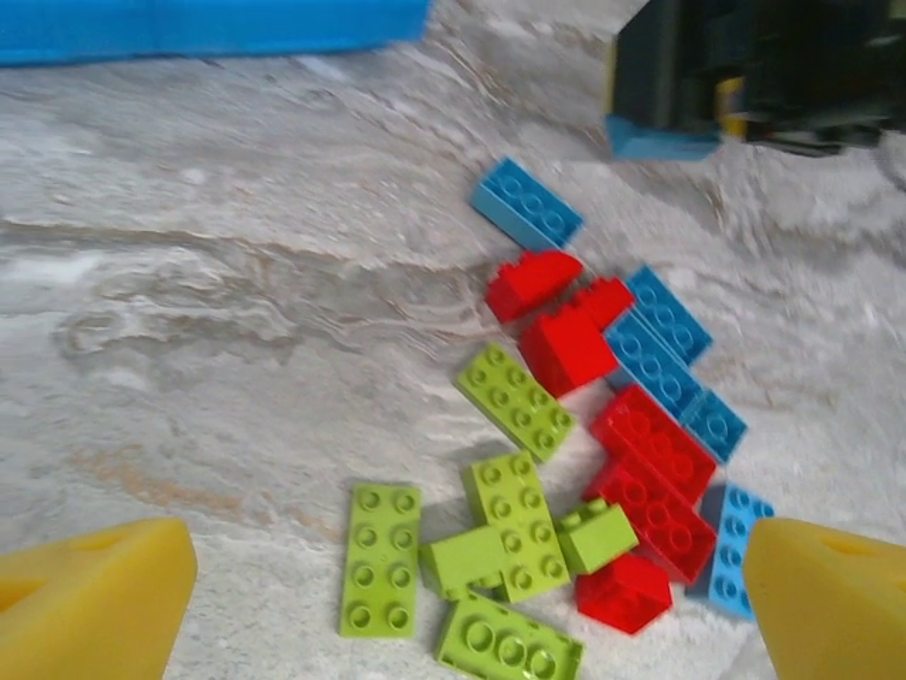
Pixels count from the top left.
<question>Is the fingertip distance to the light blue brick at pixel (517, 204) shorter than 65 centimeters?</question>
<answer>yes</answer>
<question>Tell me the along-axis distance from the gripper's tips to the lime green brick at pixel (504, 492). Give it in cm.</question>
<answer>~14 centimeters</answer>
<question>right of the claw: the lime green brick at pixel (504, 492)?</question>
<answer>yes</answer>
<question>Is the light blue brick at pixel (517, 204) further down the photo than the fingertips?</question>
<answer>no</answer>
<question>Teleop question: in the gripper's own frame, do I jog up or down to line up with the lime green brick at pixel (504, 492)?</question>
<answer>down</answer>
